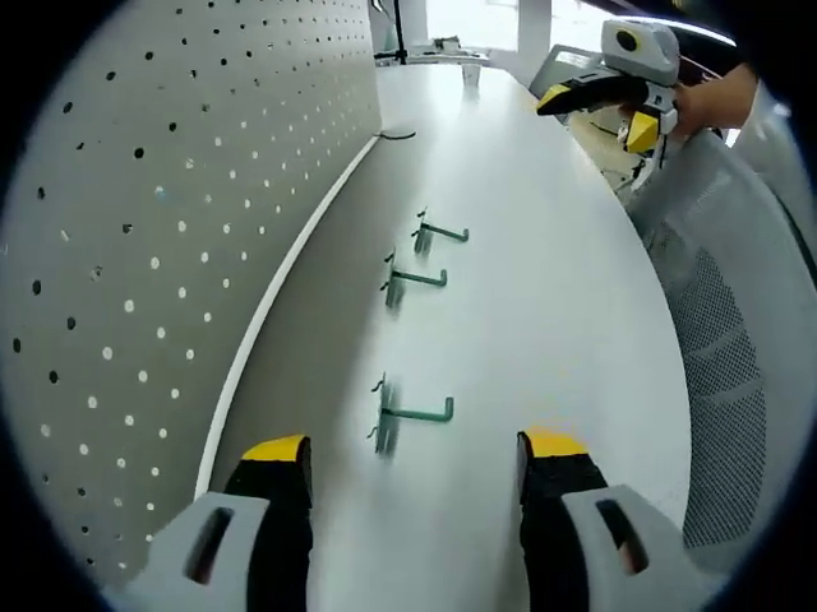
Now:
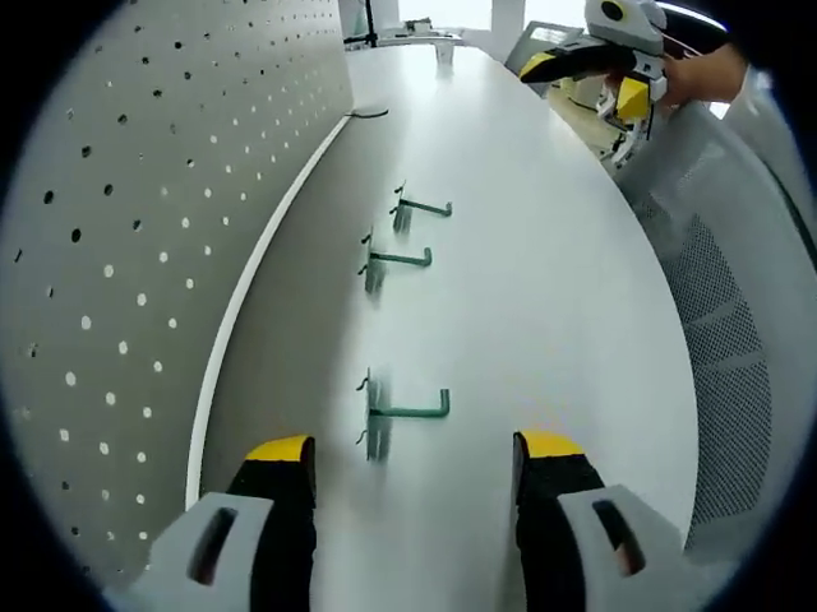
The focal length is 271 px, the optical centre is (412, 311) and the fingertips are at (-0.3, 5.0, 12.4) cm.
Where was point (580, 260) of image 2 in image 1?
[586, 288]
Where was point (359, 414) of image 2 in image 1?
[372, 412]
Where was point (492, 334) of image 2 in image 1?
[498, 351]
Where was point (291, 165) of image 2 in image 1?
[321, 182]
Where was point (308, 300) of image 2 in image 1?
[332, 310]
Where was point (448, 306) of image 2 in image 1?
[460, 324]
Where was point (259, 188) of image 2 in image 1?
[292, 203]
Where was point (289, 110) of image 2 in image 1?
[322, 130]
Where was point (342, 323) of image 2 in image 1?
[362, 334]
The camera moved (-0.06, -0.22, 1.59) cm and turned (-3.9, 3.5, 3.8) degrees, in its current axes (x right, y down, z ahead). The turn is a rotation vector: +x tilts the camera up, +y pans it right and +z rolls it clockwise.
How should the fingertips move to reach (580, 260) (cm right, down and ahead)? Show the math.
In image 1: (586, 288)
Lens distortion: too large to triangulate
Estimated depth ≈ 17.4 cm
Right of the camera ≈ 12.7 cm
Down from the camera ≈ -3.9 cm
Offset = (right, down, depth) − fingertips = (12.7, -3.9, 17.4) − (-0.3, 5.0, 12.4) = (13.0, -8.9, 5.0) cm
Between the fingers? no
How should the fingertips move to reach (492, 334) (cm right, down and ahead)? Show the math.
In image 1: (498, 351)
Lens distortion: too large to triangulate
Estimated depth ≈ 15.0 cm
Right of the camera ≈ 4.6 cm
Down from the camera ≈ 1.3 cm
Offset = (right, down, depth) − fingertips = (4.6, 1.3, 15.0) − (-0.3, 5.0, 12.4) = (4.9, -3.7, 2.6) cm
Between the fingers? no
